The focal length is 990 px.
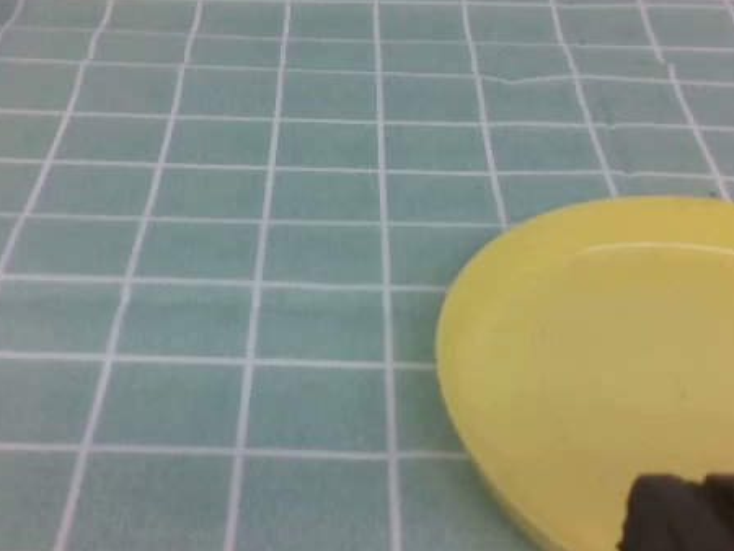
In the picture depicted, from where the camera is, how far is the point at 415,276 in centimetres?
38.0

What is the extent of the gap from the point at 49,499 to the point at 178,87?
0.247 meters

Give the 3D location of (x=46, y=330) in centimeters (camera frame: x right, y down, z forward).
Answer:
(-11.6, 2.0, 35.5)

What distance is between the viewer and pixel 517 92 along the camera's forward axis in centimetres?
49.6

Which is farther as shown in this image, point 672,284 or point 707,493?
point 672,284

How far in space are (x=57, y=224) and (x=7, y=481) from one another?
5.15 inches

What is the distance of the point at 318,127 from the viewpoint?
462 millimetres

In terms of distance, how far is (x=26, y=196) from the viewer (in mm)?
418

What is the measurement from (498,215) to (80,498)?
20.4cm

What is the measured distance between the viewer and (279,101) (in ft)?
1.570

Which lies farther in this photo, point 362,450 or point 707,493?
point 362,450

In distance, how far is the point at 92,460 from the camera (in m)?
0.311

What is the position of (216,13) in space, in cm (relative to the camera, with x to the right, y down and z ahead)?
(-8.3, -14.3, 54.7)

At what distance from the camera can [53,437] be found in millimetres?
318

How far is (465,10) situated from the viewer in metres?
0.562

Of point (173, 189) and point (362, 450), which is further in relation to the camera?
point (173, 189)

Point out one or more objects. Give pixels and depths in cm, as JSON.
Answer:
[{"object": "yellow plate", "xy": [654, 369], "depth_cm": 34.8}]

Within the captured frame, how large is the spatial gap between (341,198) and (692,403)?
164 millimetres
